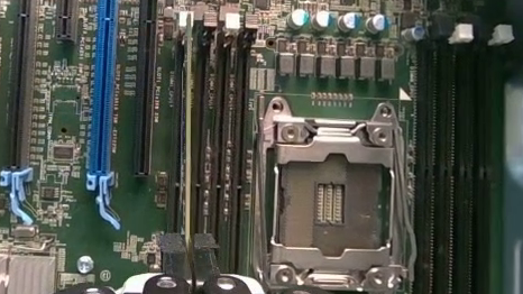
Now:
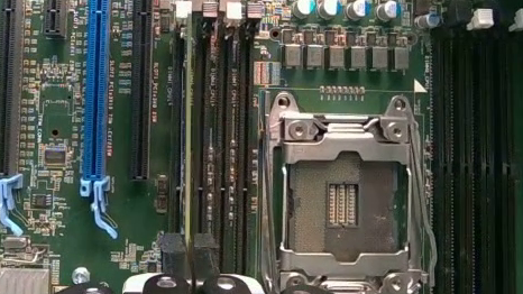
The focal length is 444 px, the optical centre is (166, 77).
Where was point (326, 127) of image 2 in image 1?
[316, 130]
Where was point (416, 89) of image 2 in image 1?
[402, 97]
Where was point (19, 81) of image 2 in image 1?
[31, 81]
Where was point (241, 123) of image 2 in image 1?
[237, 126]
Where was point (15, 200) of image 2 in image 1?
[25, 192]
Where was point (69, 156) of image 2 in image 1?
[76, 152]
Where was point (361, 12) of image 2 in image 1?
[351, 25]
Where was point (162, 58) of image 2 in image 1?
[165, 63]
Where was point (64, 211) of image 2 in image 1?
[71, 203]
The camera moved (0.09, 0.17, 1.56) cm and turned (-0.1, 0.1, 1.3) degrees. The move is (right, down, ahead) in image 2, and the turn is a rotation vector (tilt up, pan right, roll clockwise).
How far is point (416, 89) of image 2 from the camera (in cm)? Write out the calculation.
Same point in image 1: (402, 97)
Lens distortion: small
Without the rotation = (402, 97) rotated by (0.1, -0.1, -1.3) degrees = (401, 91)
Shift in x = 401 − 416 = -15 px
Pixels from centre = 401 − 166 = 235 px
Depth = (focal length × move right − pixels from centre × move ahead) ÷ shift = (444 × 0.09 − 235 × 1.56) ÷ (-15) = (39.96 − 366.6) ÷ (-15) = -326.64 ÷ (-15) = 21.8 cm
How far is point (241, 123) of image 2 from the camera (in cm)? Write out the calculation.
Same point in image 1: (237, 126)
Lens distortion: small
Without the rotation = (237, 126) rotated by (0.1, -0.1, -1.3) degrees = (237, 124)
Shift in x = 237 − 241 = -4 px, too small to triangulate
Depth ≈ 20.6 cm
